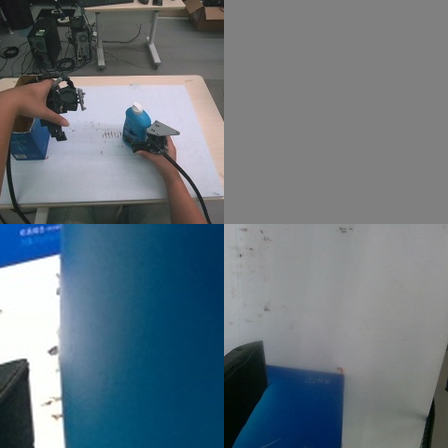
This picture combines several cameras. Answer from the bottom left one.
> The surface at <24, 299> or the surface at <37, 359>, which one's closer?
1. the surface at <37, 359> 2. the surface at <24, 299>
1. the surface at <37, 359>
> Along the camera's optical axis, how much farther is the surface at <37, 394> than the surface at <204, 425>?
1. 0.039 meters 2. 0.166 meters 3. 0.080 meters 4. 0.343 meters
2. 0.166 meters
> Please give distance of the surface at <24, 315> from the surface at <24, 299>.
1. 0.030 meters 2. 0.015 meters
1. 0.030 meters
> Is the camera closer to the surface at <10, 332> than to the surface at <53, 430>?
1. Yes 2. No
2. No
> Estimate the camera's range to the surface at <24, 315>.
1. 0.291 meters 2. 0.156 meters 3. 0.083 meters 4. 0.543 meters
1. 0.291 meters
> Could you tell me how far apart the surface at <53, 430> and the surface at <10, 332> really are?
1. 0.025 meters 2. 0.103 meters 3. 0.212 meters 4. 0.051 meters
2. 0.103 meters
> Please compute the straight-line distance between the surface at <37, 394> and the surface at <204, 425>.
1. 0.175 meters 2. 0.340 meters
1. 0.175 meters
